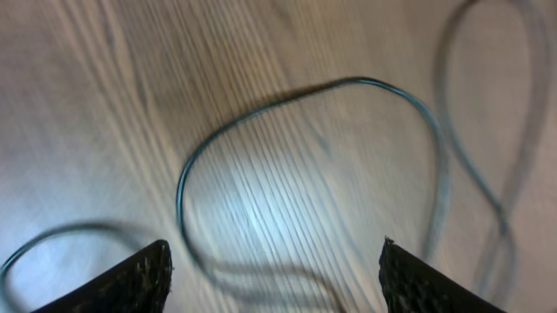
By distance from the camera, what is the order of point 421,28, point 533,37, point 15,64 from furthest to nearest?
point 533,37
point 421,28
point 15,64

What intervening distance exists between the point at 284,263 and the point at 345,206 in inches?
2.96

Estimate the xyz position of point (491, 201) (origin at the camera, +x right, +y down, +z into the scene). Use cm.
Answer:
(22.1, 4.6, 29.1)

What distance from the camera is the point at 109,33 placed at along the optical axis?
204mm

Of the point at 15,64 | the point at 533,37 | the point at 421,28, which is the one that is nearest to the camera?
the point at 15,64

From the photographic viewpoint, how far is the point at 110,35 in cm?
20.5

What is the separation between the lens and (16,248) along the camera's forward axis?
0.21 m

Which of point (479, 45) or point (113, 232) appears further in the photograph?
point (479, 45)

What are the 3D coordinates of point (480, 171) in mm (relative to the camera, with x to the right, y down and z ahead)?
(204, 15, 284)

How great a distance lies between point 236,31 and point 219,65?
0.097 ft

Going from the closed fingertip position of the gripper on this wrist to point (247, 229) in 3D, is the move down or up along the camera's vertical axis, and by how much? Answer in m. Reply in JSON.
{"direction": "down", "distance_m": 0.028}

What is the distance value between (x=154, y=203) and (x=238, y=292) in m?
0.11

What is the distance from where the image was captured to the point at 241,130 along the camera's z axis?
232mm

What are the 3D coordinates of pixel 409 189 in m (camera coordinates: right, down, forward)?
(0.125, 0.031, 0.270)

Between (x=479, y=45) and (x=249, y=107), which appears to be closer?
(x=249, y=107)

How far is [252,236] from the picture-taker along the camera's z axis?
0.24 meters

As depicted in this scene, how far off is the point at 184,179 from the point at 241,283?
0.342ft

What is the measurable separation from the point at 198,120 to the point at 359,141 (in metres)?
0.14

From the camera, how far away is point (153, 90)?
21.5 cm

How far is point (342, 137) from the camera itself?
25.0cm

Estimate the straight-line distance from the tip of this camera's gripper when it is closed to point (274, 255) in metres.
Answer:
0.17

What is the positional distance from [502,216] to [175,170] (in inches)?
13.06

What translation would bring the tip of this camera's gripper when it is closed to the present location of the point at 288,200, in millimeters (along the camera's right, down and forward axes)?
(9, 4, 152)

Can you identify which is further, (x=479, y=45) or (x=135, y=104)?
(x=479, y=45)

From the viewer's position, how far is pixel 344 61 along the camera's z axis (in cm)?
24.2

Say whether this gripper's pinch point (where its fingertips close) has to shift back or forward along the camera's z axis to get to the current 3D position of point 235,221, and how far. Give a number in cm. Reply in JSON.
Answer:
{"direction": "forward", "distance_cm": 14.5}

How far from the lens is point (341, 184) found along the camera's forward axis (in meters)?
0.26
